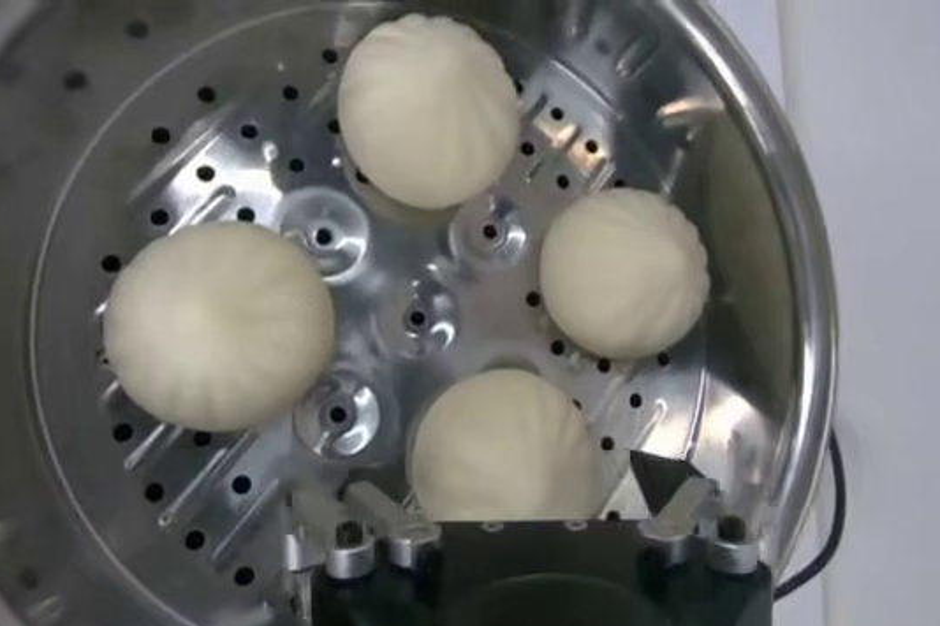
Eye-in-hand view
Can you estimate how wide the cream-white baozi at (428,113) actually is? 0.073 m
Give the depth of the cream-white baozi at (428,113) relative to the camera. 0.219 m
